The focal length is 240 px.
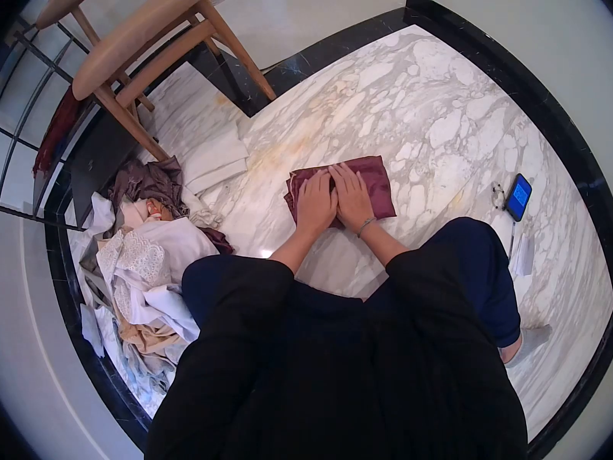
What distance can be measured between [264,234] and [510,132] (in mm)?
922

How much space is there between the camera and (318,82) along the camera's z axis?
0.671 m

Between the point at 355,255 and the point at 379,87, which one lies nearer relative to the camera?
the point at 355,255

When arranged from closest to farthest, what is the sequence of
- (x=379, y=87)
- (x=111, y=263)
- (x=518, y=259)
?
(x=111, y=263) < (x=518, y=259) < (x=379, y=87)

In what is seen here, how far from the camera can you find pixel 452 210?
562mm

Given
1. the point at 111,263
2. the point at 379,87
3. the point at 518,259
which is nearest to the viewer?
the point at 111,263

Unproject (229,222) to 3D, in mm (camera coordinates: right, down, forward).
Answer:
(-216, -21, 637)

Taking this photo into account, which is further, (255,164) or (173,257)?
(255,164)

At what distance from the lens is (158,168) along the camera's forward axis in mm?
601

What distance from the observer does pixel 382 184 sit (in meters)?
0.561

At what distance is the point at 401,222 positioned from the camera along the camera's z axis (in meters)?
0.576

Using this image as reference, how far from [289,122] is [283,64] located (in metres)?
0.282

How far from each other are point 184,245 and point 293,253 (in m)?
0.277

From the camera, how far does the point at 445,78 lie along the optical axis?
0.616m

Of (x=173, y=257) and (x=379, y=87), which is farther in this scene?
(x=379, y=87)

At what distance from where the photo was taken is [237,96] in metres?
1.013

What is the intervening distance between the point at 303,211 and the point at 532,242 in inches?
28.69

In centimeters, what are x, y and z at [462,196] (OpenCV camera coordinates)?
(44.6, -9.4, 56.4)

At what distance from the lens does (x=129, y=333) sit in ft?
1.634

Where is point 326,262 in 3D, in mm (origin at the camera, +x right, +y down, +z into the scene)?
(51, 83, 591)

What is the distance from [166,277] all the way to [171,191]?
274 mm

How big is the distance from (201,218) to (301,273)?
31.8 centimetres

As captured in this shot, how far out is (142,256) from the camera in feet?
1.370
